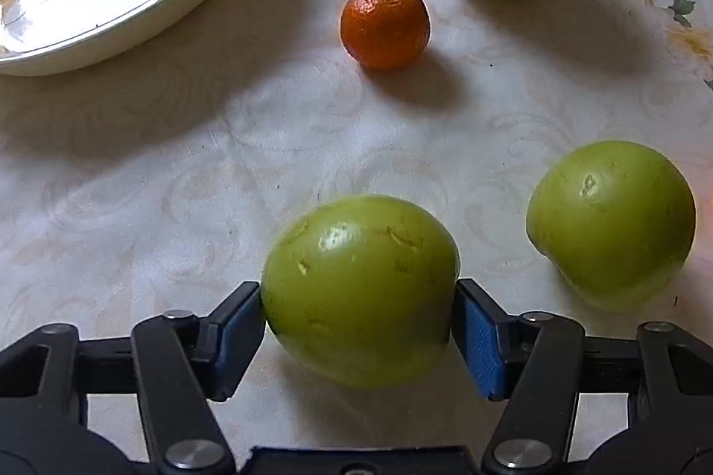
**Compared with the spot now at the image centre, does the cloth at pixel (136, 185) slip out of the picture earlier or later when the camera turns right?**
earlier

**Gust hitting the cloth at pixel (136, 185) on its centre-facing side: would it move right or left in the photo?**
left

